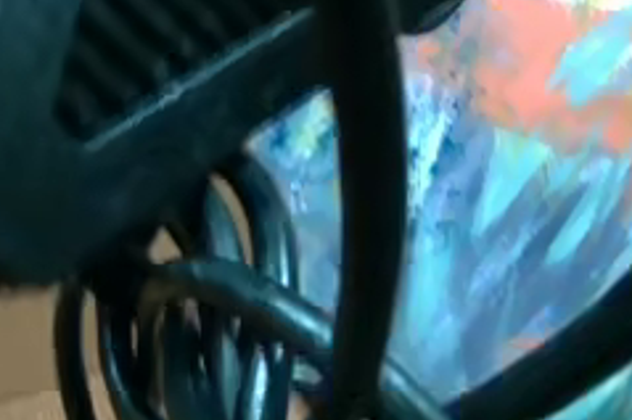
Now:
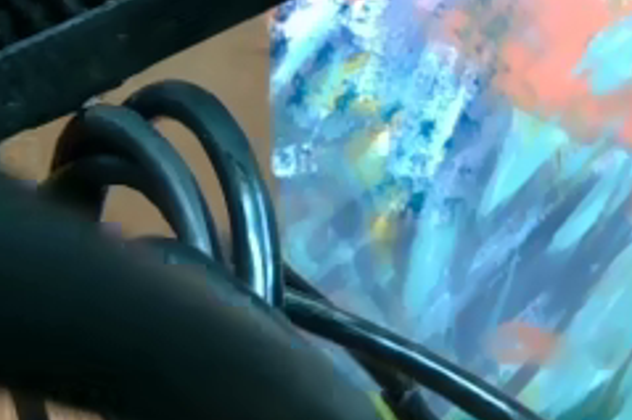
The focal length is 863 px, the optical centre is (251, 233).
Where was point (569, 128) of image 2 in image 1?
[552, 141]
